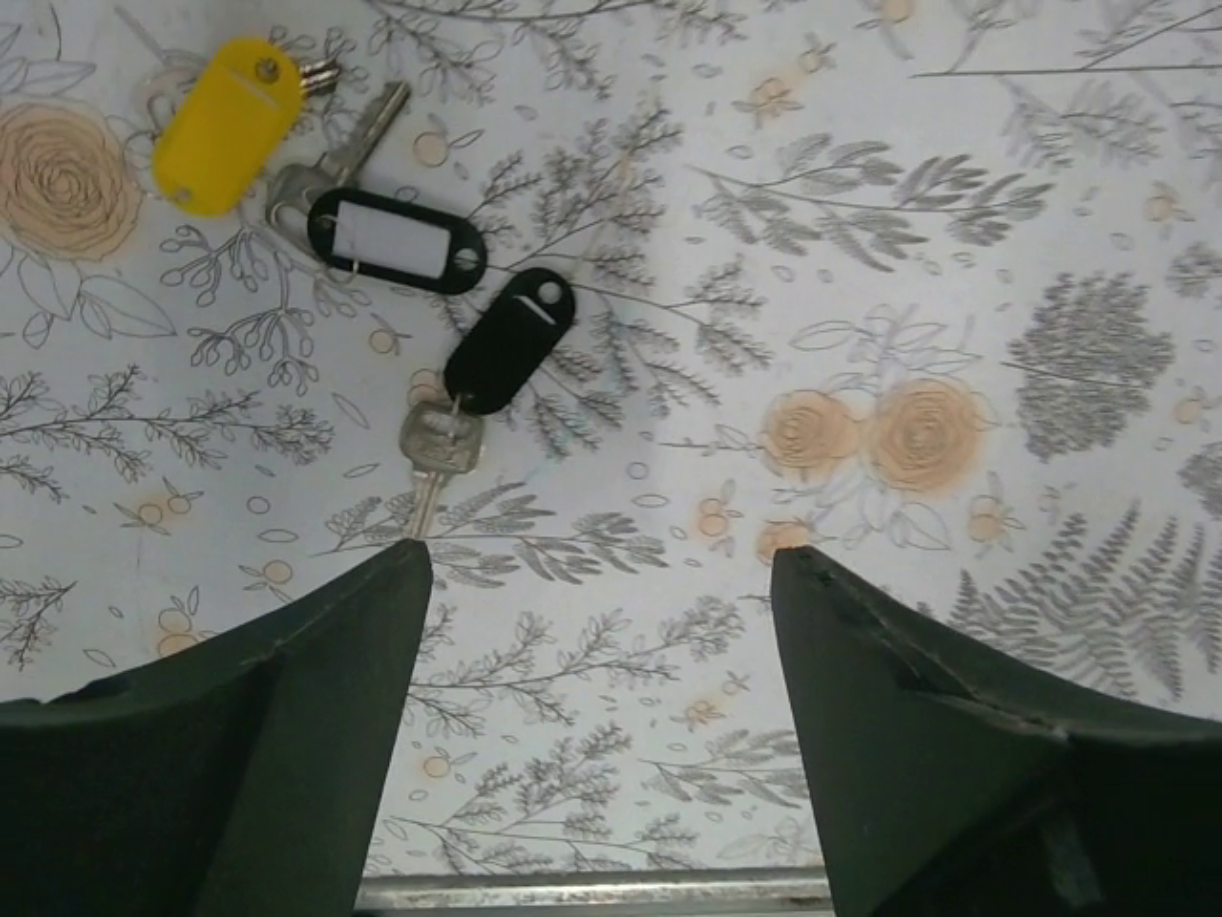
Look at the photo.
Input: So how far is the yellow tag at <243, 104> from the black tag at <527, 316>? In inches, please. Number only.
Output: 3.5
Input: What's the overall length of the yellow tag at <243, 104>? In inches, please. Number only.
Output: 1.9
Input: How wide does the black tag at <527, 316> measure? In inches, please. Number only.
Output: 0.8
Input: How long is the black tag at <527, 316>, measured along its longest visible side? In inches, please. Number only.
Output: 1.8
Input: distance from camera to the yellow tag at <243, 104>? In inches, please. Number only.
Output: 7.4
